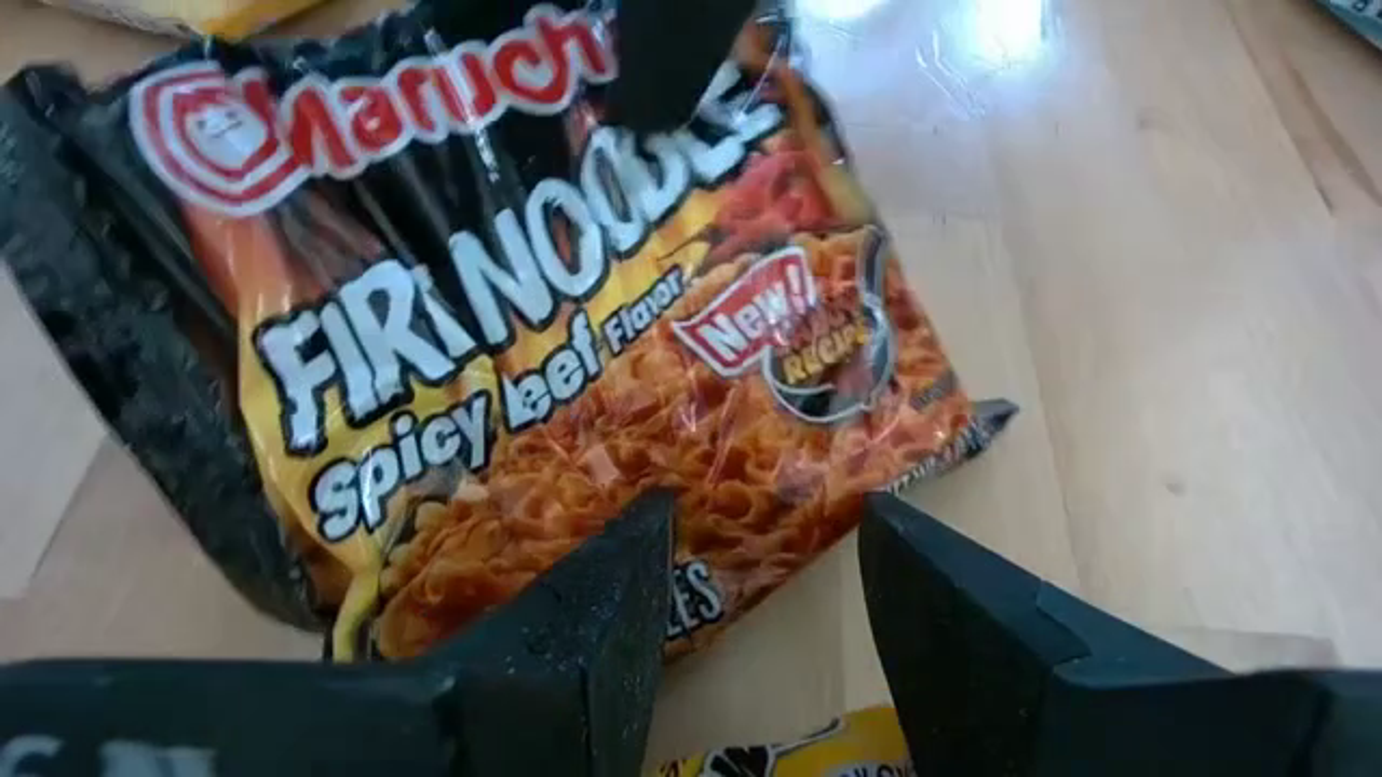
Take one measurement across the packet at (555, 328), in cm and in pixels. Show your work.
Real size ≈ 12.1 cm
Endpoints: (102, 406), (901, 270)
Apparent size = √((901 − 102)² + (406 − 270)²) = 810 px
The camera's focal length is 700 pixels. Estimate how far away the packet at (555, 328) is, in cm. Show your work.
Depth = focal length × real size / apparent size = 700 × 12.1 / 810 = 10.5 cm
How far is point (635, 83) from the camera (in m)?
0.105
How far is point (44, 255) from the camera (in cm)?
9.2
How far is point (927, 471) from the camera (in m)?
0.114
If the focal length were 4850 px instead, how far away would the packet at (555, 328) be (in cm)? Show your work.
Depth = focal length × real size / apparent size = 4850 × 12.1 / 810 = 72.5 cm
